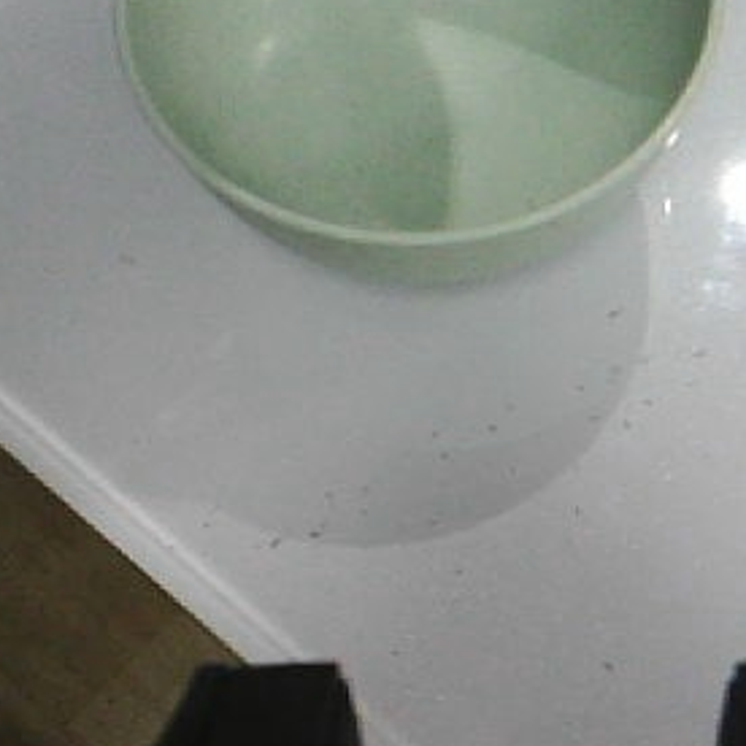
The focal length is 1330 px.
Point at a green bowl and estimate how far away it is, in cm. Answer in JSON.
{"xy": [414, 14], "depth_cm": 35.0}
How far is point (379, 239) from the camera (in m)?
0.272
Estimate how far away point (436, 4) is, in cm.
35.0
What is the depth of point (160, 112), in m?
0.280
